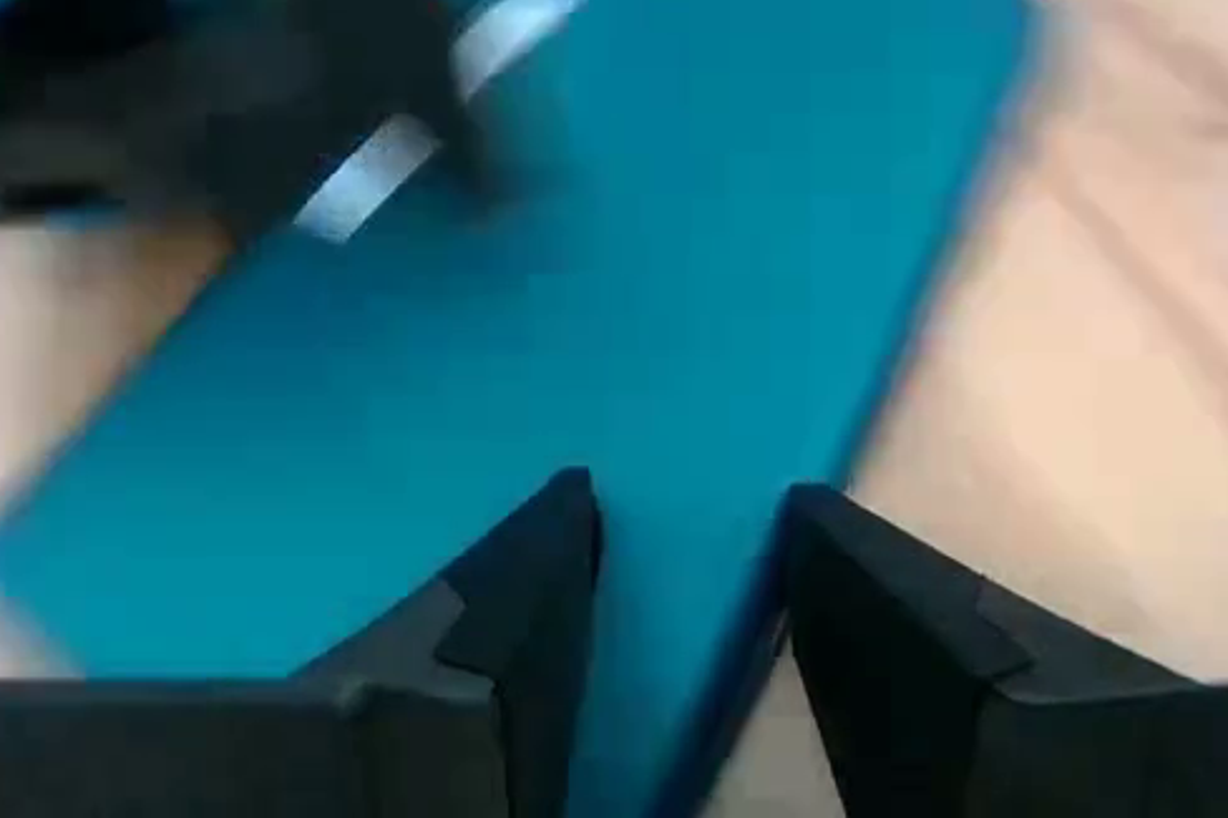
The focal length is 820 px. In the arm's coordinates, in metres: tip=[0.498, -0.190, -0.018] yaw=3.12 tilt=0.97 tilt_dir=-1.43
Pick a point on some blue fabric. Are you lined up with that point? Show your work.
Blue fabric: at (645, 328)
Where the gripper would land if it went straight down: (691, 516)
Gap right in the image ≈ -0.003 m
Gap up in the image ≈ 0.023 m
Image right, in the arm's axes = (cos(yaw), sin(yaw)) = (cos(3.12), sin(3.12)) = (-1.000, 0.022)
Image up, in the arm's axes = (-sin(yaw), cos(yaw)) = (-0.022, -1.000)
Move = gap right * image right + gap up * image up = -0.003 * (-1.000, 0.022) + 0.023 * (-0.022, -1.000) = (0.002, -0.023) m
New position = tip + move = (0.498, -0.190) + (0.002, -0.023) = (0.500, -0.213) m
Distance to move = sqrt(0.002^2 + (-0.023)^2) = 0.023 m
Lined up (within 0.02 m)? 0.023 >= 0.02, so no
